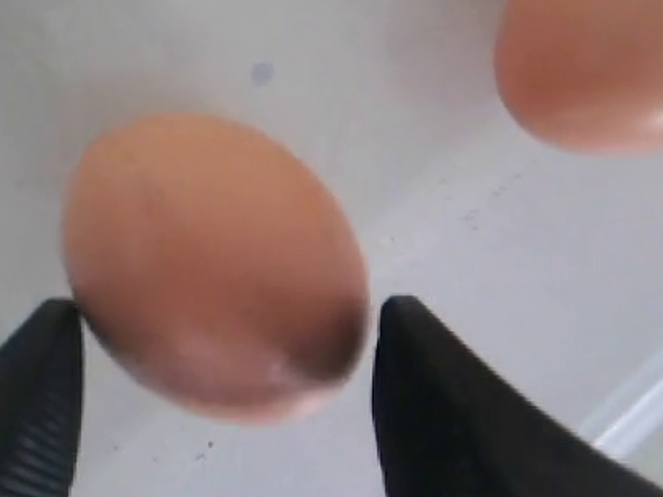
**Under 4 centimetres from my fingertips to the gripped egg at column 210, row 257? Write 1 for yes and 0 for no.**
1

